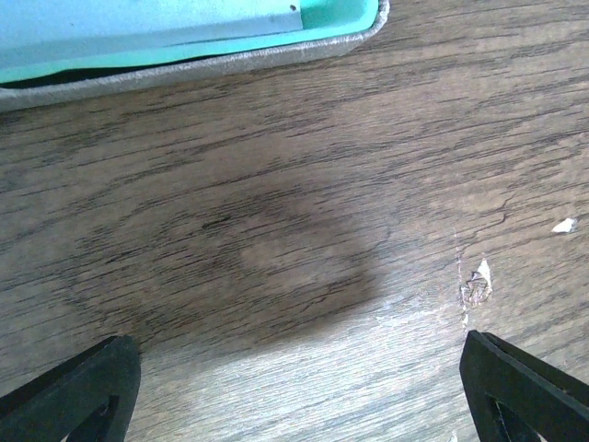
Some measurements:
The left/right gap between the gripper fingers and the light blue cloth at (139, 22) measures 39mm to the left.
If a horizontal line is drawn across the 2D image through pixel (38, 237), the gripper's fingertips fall below it.
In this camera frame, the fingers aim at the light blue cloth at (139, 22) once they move up.
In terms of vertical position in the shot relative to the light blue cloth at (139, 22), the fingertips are further down.
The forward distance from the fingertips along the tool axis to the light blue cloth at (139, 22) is 28mm.
